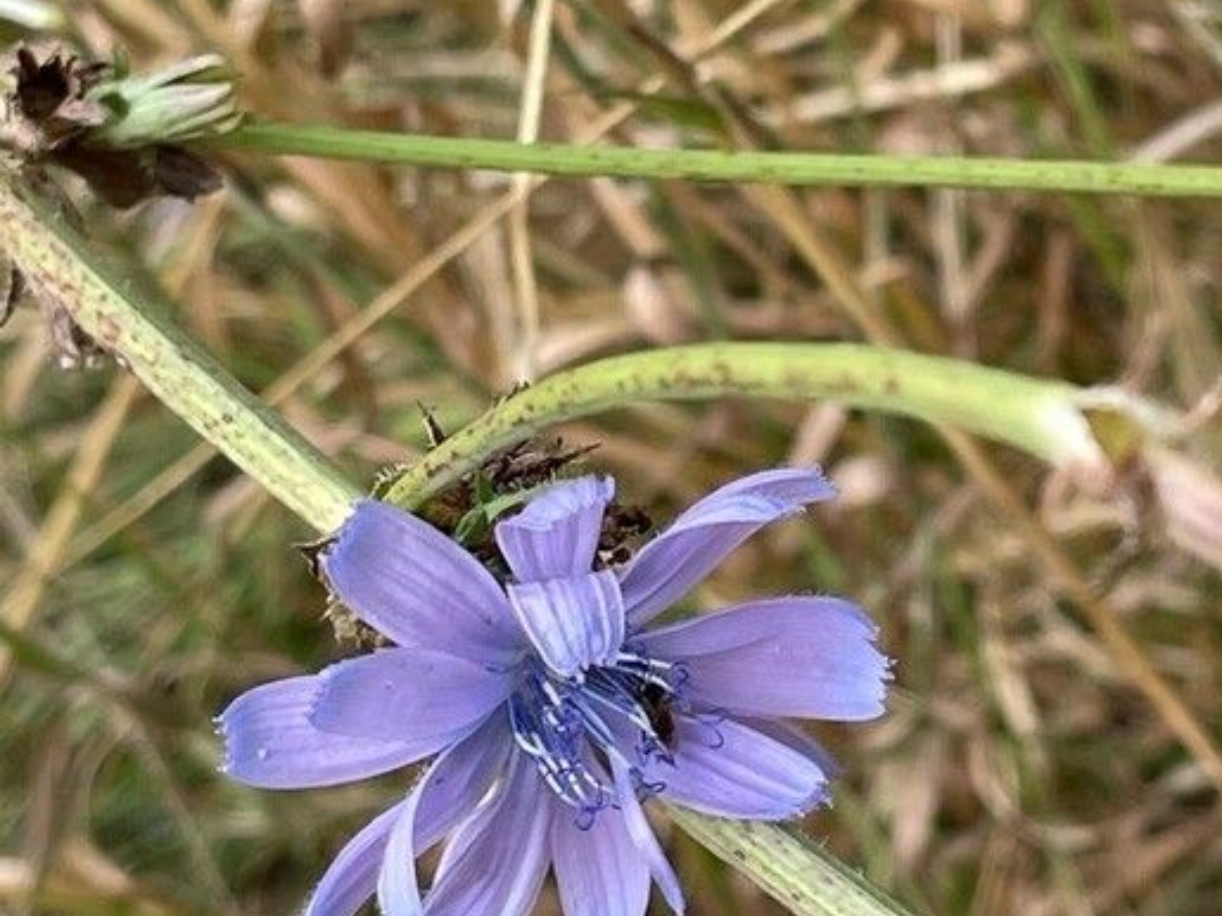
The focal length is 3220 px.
Depth to the flower center @ (x=596, y=724), please. Measure in mm. Tell me briefly. Maybe 173 mm.
Depth to the surface at (x=69, y=136), please. Measure in mm. Tell me briefly. Maybe 189 mm.
Depth to the surface at (x=867, y=689), please. Measure in mm. Tell me briefly. Maybe 167 mm.
Depth to the lavender petal @ (x=779, y=658), please. Measure in mm. Tell me briefly. Maybe 170 mm.
Depth to the pale green stem segment @ (x=772, y=378), please. Measure in mm. Tell me briefly. Maybe 176 mm.
